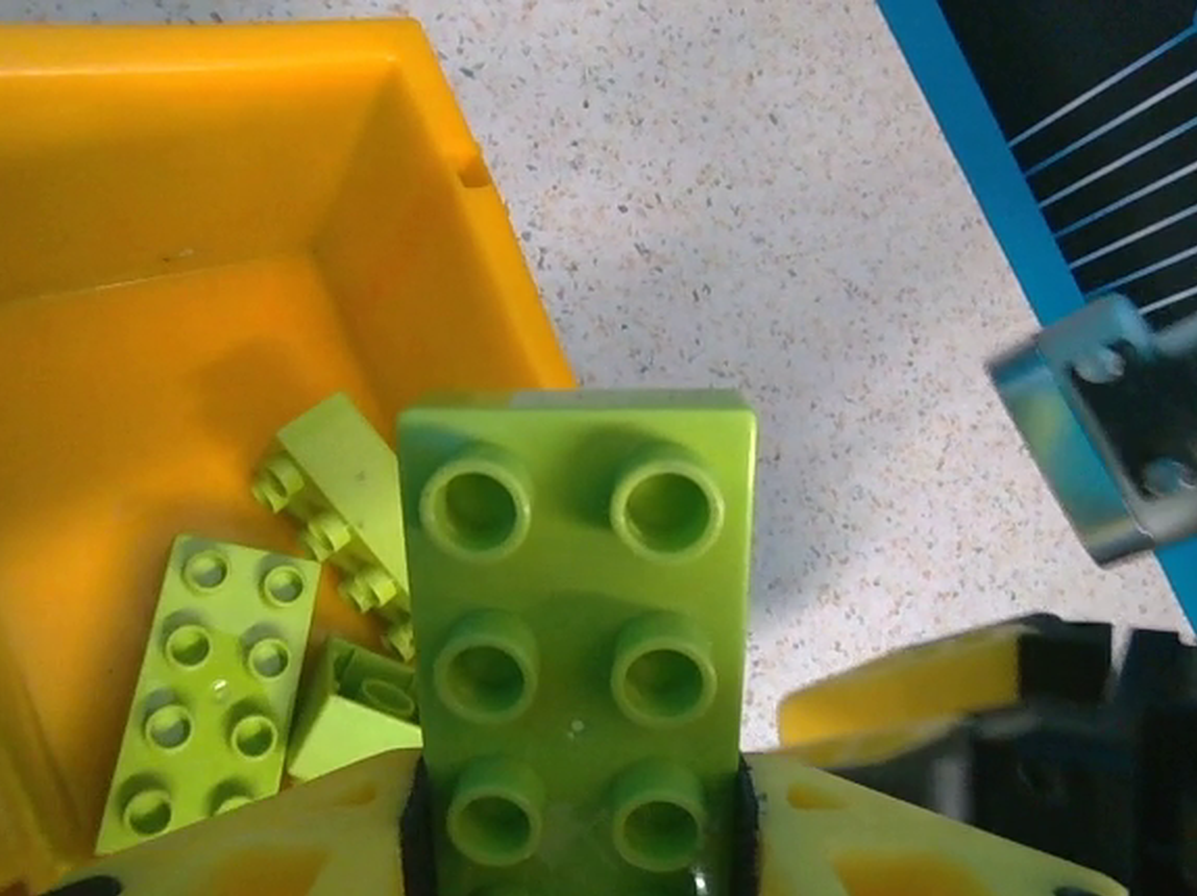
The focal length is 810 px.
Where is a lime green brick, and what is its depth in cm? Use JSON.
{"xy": [574, 624], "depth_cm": 7.6}
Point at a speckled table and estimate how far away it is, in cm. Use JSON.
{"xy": [783, 251], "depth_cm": 31.7}
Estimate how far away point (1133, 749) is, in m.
0.110
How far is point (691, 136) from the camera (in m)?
0.307
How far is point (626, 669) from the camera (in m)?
0.074
